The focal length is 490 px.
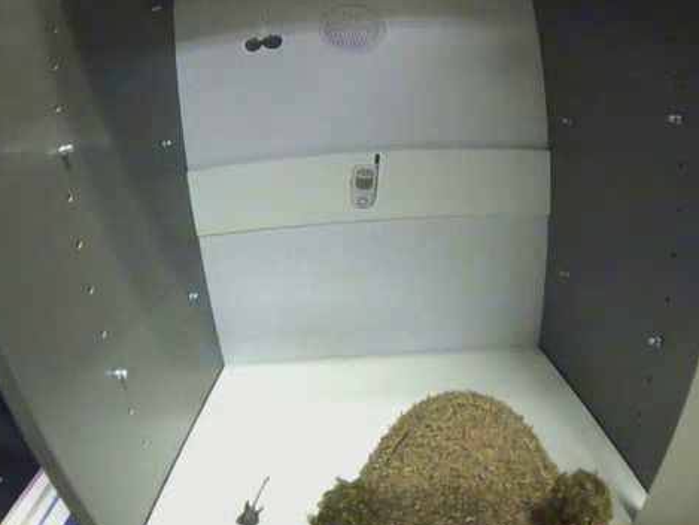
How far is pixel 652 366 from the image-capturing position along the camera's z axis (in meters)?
0.256

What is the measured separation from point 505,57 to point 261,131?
23.5 cm

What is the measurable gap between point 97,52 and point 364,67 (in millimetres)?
228

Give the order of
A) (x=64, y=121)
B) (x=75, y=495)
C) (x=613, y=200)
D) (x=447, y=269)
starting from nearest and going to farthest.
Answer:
(x=75, y=495)
(x=64, y=121)
(x=613, y=200)
(x=447, y=269)

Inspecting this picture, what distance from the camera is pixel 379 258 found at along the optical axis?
0.457 m

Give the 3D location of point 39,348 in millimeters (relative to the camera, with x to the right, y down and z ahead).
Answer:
(-149, 39, 198)

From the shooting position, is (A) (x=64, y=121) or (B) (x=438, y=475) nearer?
(B) (x=438, y=475)

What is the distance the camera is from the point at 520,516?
9.9cm

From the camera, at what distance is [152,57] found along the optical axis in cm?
35.7

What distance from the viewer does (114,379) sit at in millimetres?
264

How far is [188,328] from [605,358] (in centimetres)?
34.0

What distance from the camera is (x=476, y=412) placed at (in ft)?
0.454

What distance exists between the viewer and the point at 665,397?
237mm

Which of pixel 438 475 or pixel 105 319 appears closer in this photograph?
pixel 438 475

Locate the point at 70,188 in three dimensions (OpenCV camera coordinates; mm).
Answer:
(-154, -56, 243)

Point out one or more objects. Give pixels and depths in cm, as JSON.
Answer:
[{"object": "bottom shelf", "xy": [283, 431], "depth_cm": 35.6}, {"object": "open cabinet", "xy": [60, 254], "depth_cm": 22.8}]

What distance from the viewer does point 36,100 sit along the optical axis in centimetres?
20.8

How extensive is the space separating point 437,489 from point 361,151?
36.7 cm
